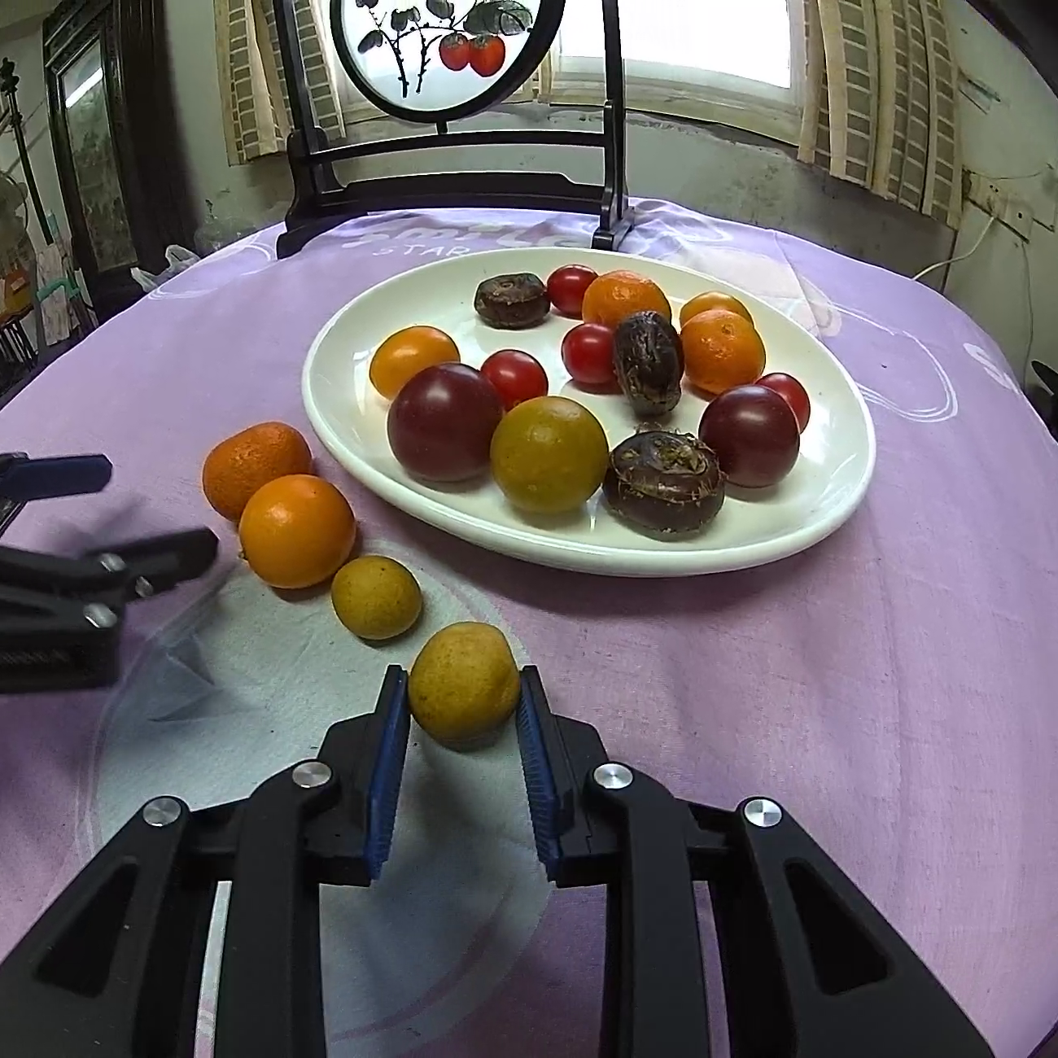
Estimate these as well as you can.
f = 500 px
Does the width of the small round yellow-green fruit at (377, 601) exceed 0.06 m? True or false? Answer: False
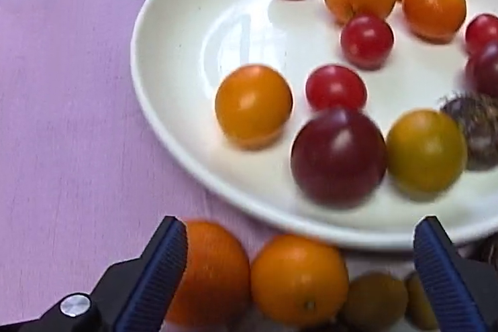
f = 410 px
Does the width of the orange tomato at (255, 98) exceed 0.05 m? True or false? Answer: False
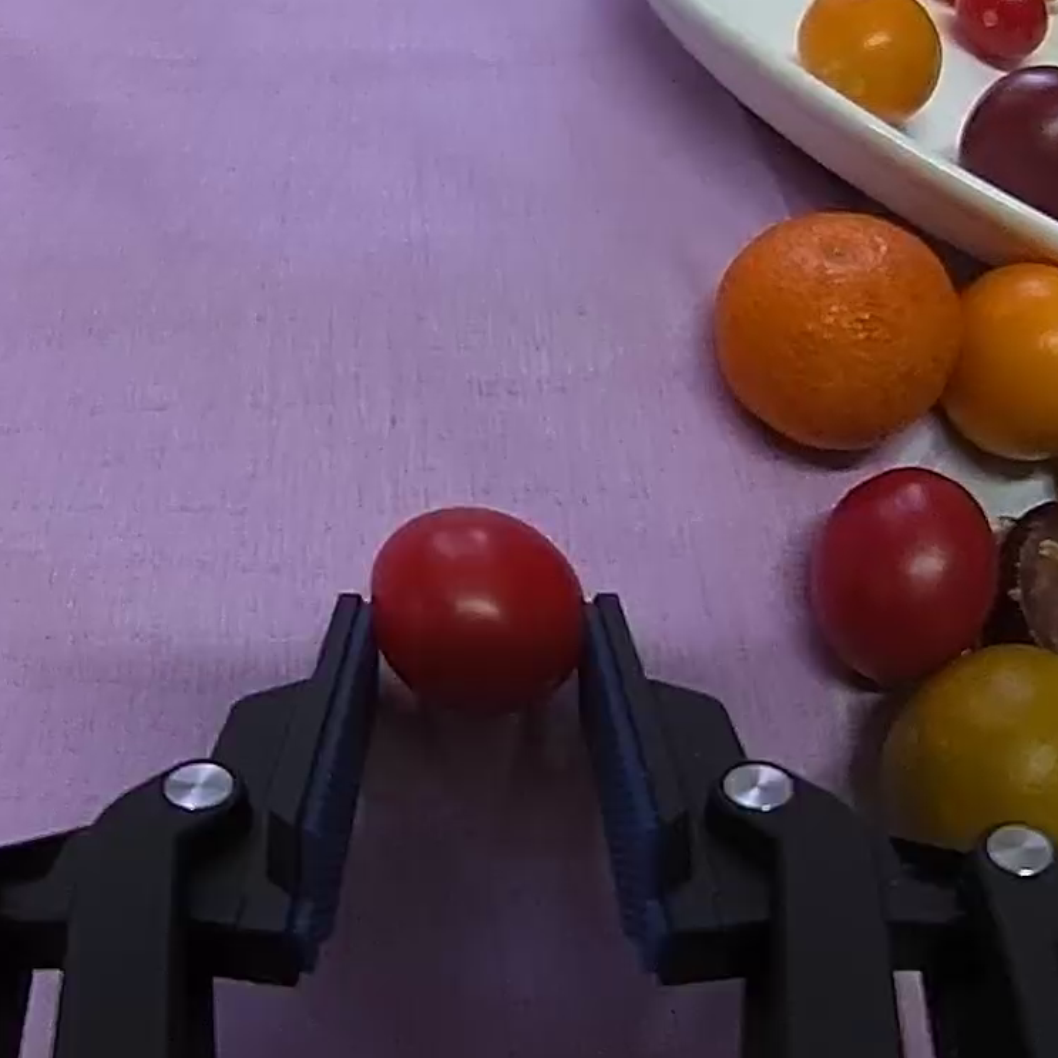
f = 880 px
Does the width of the tomato at (474, 598) exceed 0.05 m? True or false? Answer: False
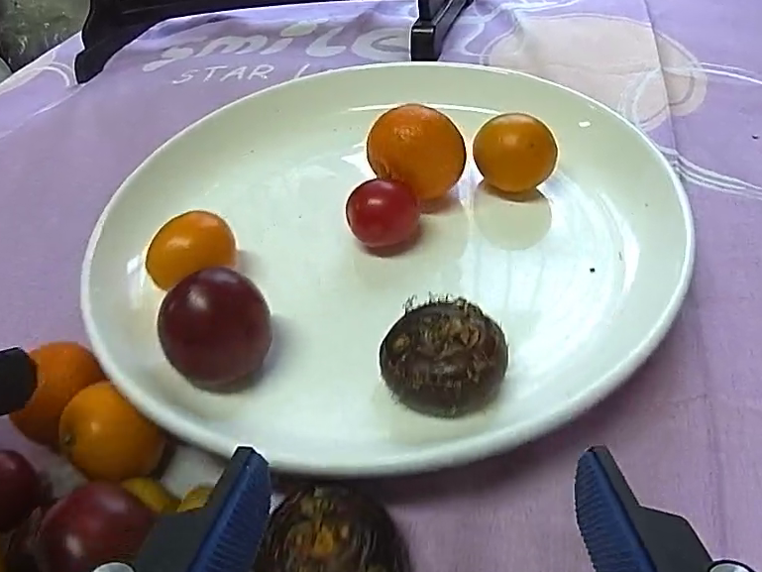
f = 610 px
Does the width of the brown chestnut-like fruit at (446, 354) exceed 0.02 m? True or false? Answer: True
